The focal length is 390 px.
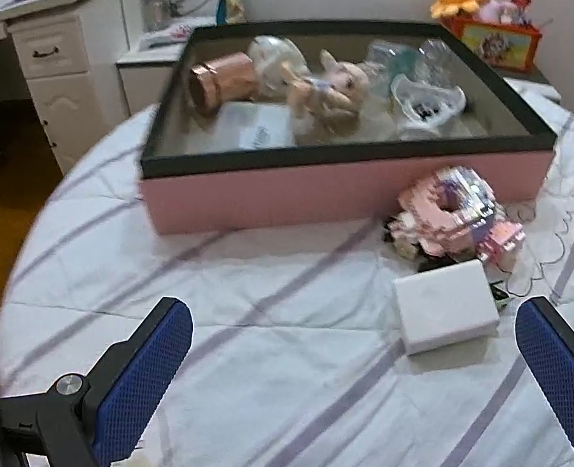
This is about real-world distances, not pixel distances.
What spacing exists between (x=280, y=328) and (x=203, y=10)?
1.457 m

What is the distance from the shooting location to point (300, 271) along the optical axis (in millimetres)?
231

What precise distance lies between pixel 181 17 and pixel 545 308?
1572mm

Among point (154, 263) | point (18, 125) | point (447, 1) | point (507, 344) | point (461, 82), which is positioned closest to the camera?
point (507, 344)

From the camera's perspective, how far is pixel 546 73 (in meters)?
1.260

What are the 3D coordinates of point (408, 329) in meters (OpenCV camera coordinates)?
(0.058, 0.049, 0.184)

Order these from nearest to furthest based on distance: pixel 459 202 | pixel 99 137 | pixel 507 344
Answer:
pixel 507 344 < pixel 459 202 < pixel 99 137

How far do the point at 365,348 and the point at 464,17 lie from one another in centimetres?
122.3

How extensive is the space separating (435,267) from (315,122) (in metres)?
0.171

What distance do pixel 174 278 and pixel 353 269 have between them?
10.7 cm

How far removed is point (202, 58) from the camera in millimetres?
384

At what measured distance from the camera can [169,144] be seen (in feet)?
0.907

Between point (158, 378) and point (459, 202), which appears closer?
point (158, 378)

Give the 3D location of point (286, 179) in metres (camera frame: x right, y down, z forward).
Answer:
(0.000, -0.031, 0.229)

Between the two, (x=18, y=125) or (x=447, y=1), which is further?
(x=18, y=125)

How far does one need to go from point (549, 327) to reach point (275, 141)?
0.209 m

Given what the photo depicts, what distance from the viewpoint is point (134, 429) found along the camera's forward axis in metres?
0.079

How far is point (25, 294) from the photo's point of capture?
0.219m

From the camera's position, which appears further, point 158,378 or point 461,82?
point 461,82

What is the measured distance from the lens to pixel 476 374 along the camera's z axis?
178mm

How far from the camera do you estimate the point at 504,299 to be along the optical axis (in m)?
0.205

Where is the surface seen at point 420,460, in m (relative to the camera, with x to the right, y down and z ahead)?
(0.056, 0.107, 0.152)

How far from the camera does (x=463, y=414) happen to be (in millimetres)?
165
